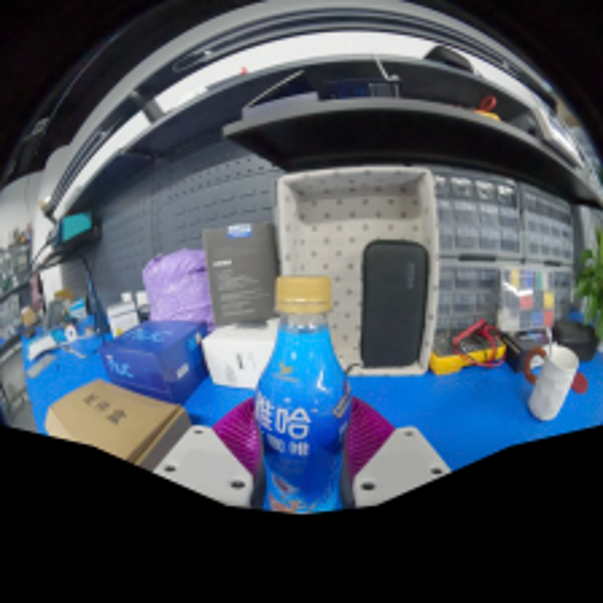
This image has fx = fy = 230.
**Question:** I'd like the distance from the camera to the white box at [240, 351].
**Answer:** 15.0 inches or so.

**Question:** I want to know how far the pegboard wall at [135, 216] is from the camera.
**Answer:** 30.5 inches, roughly.

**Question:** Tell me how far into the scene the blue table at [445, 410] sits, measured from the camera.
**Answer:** I'd estimate 10.5 inches.

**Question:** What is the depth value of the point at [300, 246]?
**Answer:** Maybe 17.0 inches.

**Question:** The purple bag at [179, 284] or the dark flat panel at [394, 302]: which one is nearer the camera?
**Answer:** That would be the dark flat panel.

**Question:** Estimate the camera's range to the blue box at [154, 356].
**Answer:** It's roughly 11.9 inches from the lens.

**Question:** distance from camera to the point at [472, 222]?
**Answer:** It's 13.9 inches away.

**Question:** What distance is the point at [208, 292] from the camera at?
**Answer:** It's 19.0 inches away.

